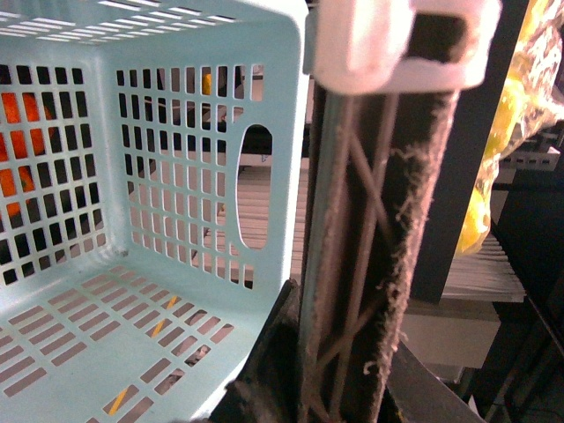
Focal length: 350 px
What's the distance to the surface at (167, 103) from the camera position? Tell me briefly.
From the viewpoint of this photo, the surface at (167, 103) is 30.2 centimeters away.
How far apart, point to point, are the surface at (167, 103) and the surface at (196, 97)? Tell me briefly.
The straight-line distance between the surface at (167, 103) and the surface at (196, 97) is 3.0 centimeters.
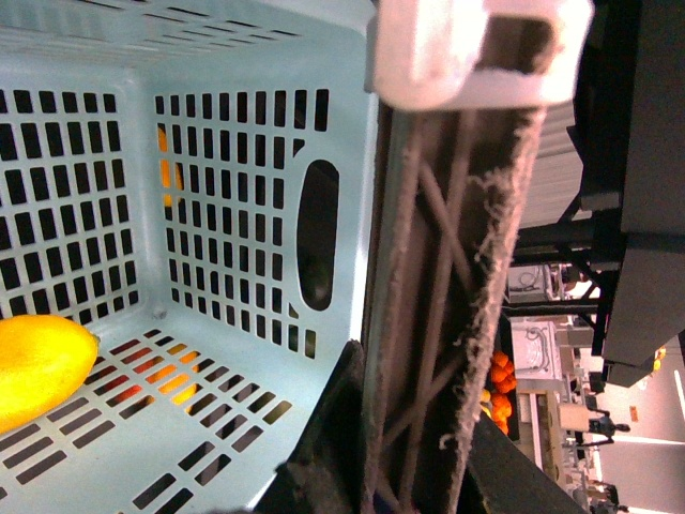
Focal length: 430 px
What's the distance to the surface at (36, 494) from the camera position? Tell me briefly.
From the viewpoint of this photo, the surface at (36, 494) is 23.1 centimeters away.
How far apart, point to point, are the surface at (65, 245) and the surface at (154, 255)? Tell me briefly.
The straight-line distance between the surface at (65, 245) and the surface at (154, 255) is 7.3 centimeters.
